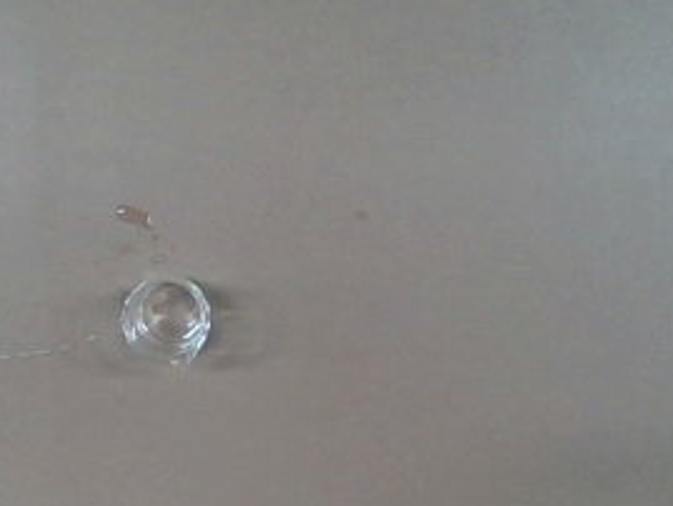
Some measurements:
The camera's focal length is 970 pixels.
**Question:** Work out how far point (346, 96) is from the camera's viewpoint. A rough figure will do. Tell me briefly.
**Answer:** Approximately 0.59 m.

**Question:** what is distance of point (243, 229) to the camera
A rough figure will do. Tell me briefly.
**Answer:** Estimated at 0.59 m.

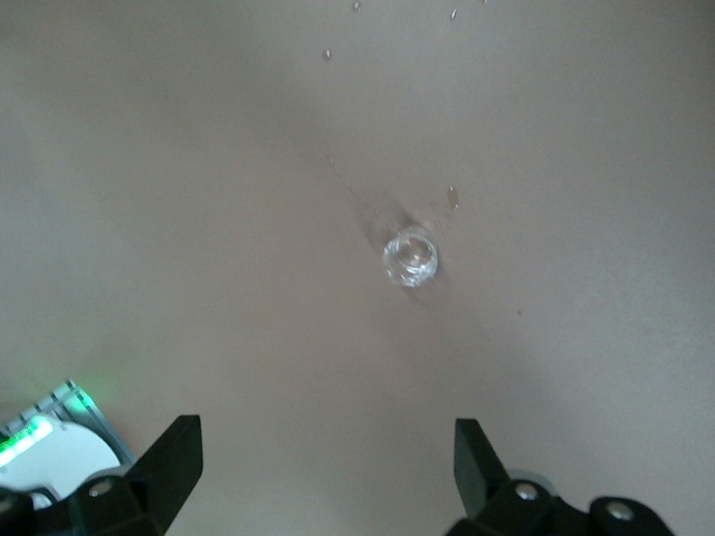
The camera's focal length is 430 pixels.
**Question:** Work out how far point (184, 165) is from the camera's viewpoint. A rough figure will do. Tell me briefly.
**Answer:** Approximately 0.48 m.

**Question:** what is distance of point (240, 294) to the camera
A rough figure will do. Tell me briefly.
**Answer:** Estimated at 0.51 m.

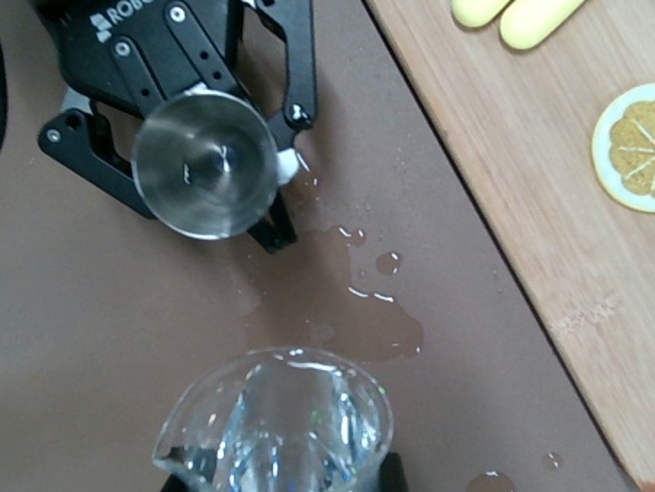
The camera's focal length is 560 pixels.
**Question:** Work out how far point (514, 366) is from the camera's viewpoint. A rough figure will do. Tell me briefly.
**Answer:** Approximately 0.29 m.

**Question:** what is distance of point (95, 405) to the camera
A rough figure will do. Tell me briefly.
**Answer:** Estimated at 0.34 m.

